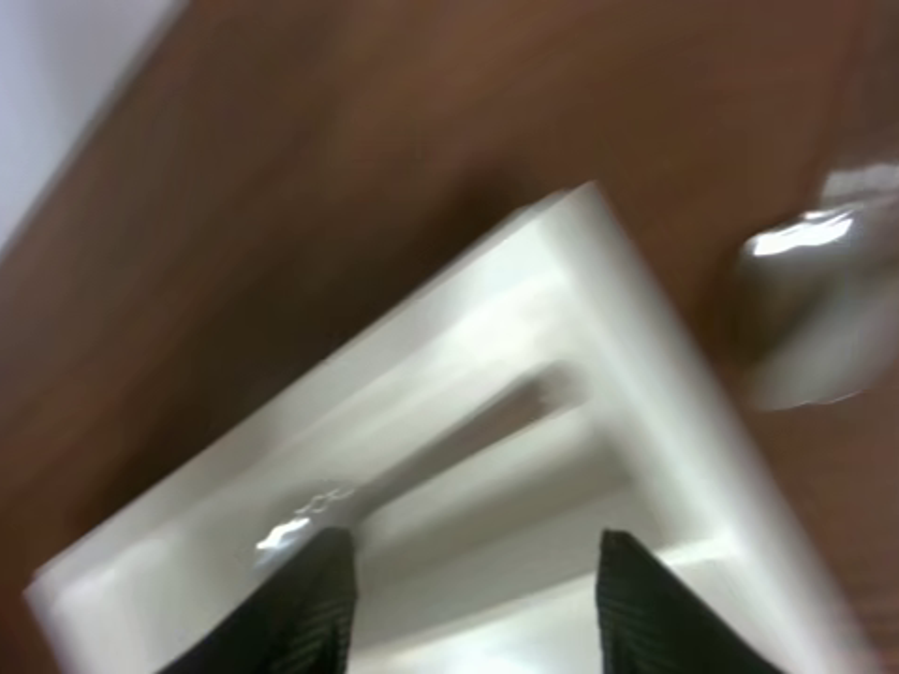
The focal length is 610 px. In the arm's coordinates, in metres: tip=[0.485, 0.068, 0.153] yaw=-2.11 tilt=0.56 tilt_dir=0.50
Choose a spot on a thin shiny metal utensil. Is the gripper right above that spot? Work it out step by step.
Thin shiny metal utensil: pixel (825, 300)
Going straight down, the gripper lands at: (635, 400)
Gap right in the image ≈ 0.050 m
Gap up in the image ≈ 0.030 m
Image right, in the arm's axes = (cos(yaw), sin(yaw)) = (cos(-2.11), sin(-2.11)) = (-0.513, -0.858)
Image up, in the arm's axes = (-sin(yaw), cos(yaw)) = (0.858, -0.513)
Move = gap right · image right + gap up · image up = 0.050 · (-0.513, -0.858) + 0.030 · (0.858, -0.513) = (0.000, -0.058) m
New position = tip + move = (0.485, 0.068) + (0.000, -0.058) = (0.485, 0.010) m
Distance to move = √(0.000² + (-0.058)²) = 0.058 m
Lined up (within 0.02 m)? 0.058 ≥ 0.02, so no
